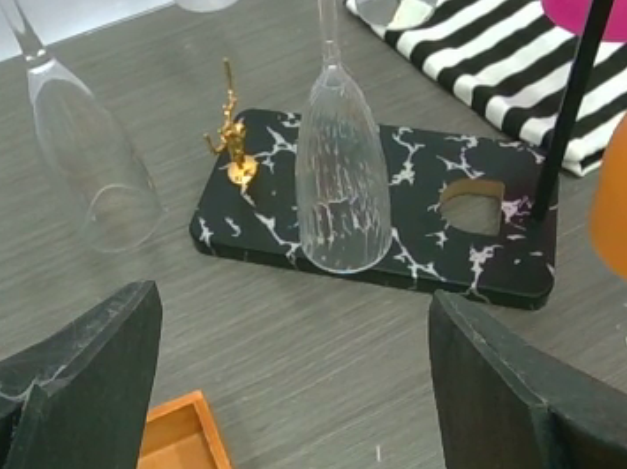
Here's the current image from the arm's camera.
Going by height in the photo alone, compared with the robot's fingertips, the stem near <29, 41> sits higher.
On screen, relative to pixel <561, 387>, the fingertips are higher.
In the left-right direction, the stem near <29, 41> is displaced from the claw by 129 mm to the left.
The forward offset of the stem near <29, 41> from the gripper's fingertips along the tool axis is 193 mm.
